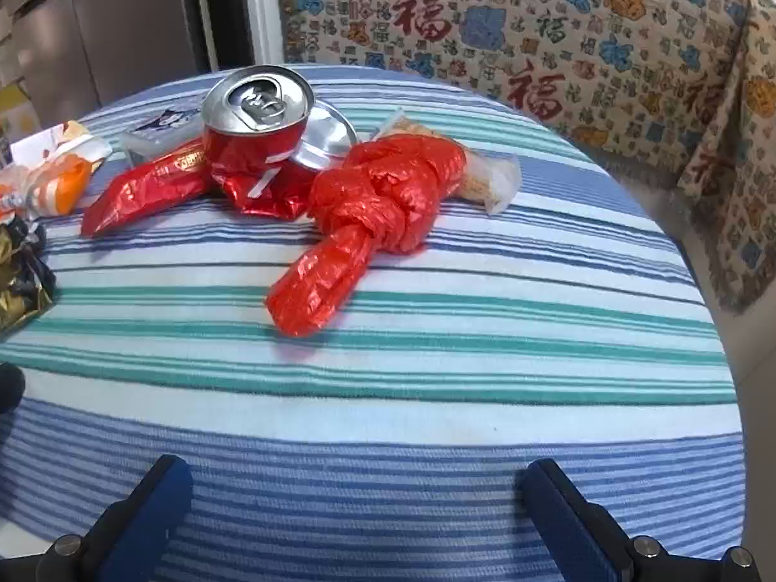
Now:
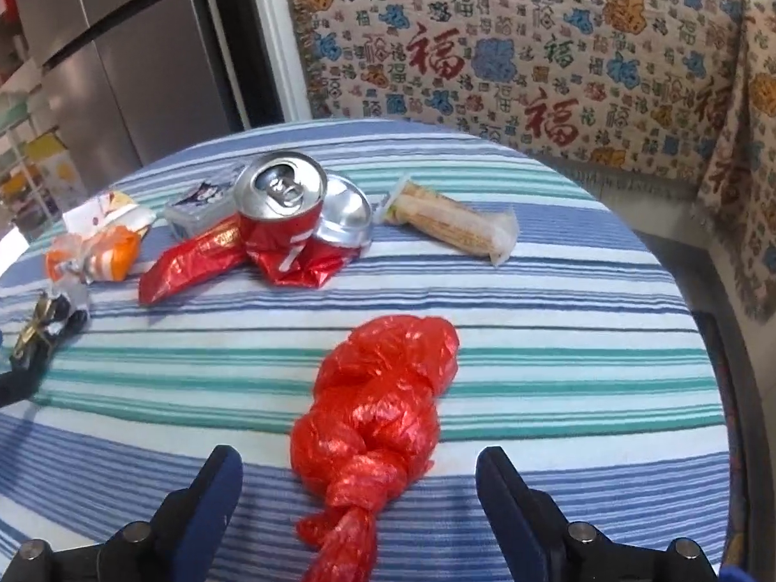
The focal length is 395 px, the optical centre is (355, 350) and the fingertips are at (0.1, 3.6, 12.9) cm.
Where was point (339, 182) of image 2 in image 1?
[322, 109]
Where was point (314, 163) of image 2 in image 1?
[299, 80]
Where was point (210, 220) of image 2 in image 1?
[172, 144]
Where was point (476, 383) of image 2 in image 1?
[487, 337]
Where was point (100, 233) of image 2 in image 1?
[48, 163]
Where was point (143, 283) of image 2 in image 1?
[88, 212]
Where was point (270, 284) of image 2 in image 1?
[236, 215]
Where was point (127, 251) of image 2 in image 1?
[75, 180]
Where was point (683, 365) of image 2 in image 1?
[698, 338]
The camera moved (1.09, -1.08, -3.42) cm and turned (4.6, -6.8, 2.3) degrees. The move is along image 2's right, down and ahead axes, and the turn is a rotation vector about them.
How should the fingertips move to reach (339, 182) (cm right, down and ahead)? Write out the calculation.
Same point in image 1: (322, 109)
Lens distortion: too large to triangulate
Depth ≈ 22.7 cm
Right of the camera ≈ -1.0 cm
Down from the camera ≈ -10.3 cm
From the fingertips = (right, down, depth) - fingertips = (-1.0, -10.3, 22.7) - (0.1, 3.6, 12.9) = (-1.1, -13.9, 9.8) cm
If I closed now, would that point be between the fingertips? no
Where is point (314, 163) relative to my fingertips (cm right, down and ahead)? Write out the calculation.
Same point in image 1: (299, 80)
Lens distortion: too large to triangulate
Depth ≈ 20.1 cm
Right of the camera ≈ -2.3 cm
Down from the camera ≈ -10.4 cm
From the fingertips = (right, down, depth) - fingertips = (-2.3, -10.4, 20.1) - (0.1, 3.6, 12.9) = (-2.4, -14.0, 7.2) cm
If I closed now, would that point be between the fingertips? no
